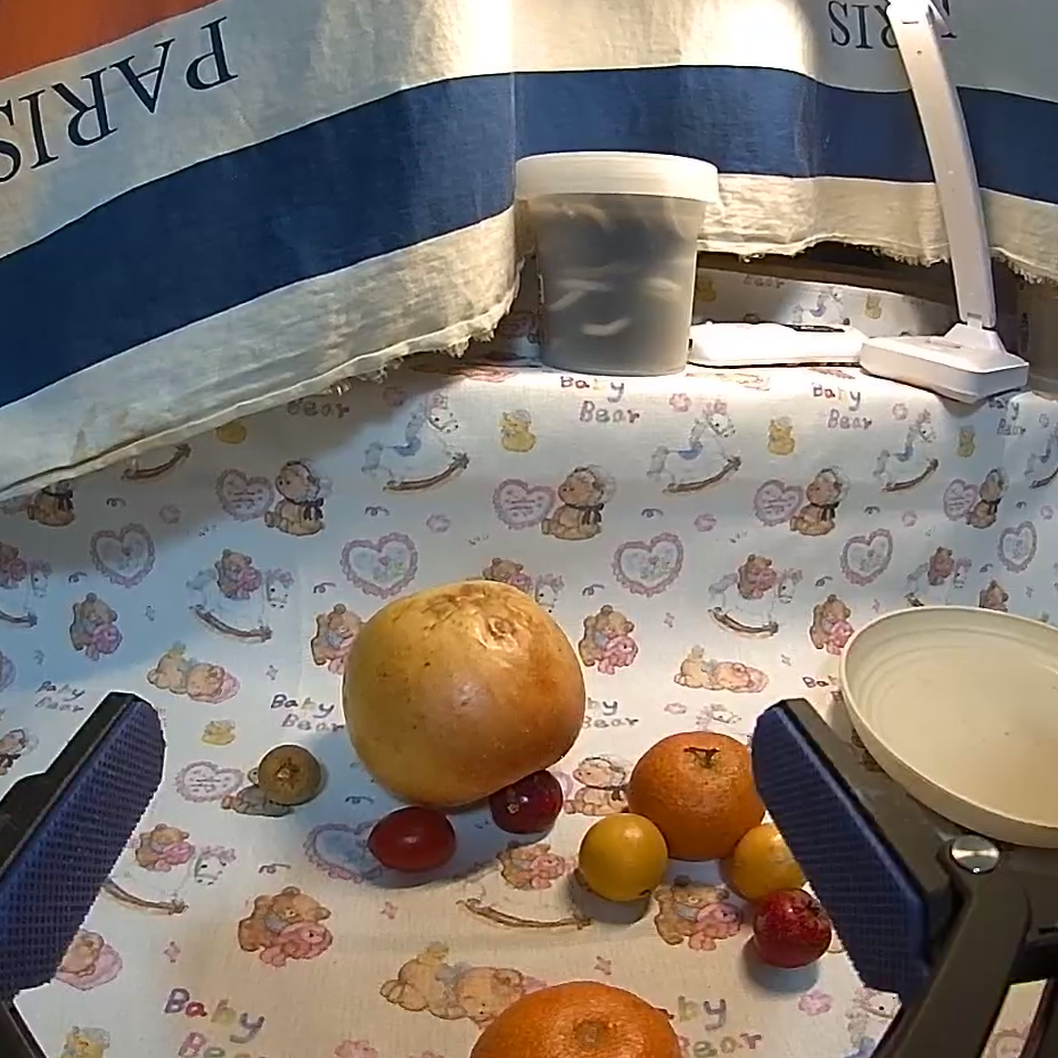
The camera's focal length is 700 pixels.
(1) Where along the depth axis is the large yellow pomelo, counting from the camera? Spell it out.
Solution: twenty-one centimetres
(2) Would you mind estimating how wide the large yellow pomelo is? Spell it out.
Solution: eight centimetres
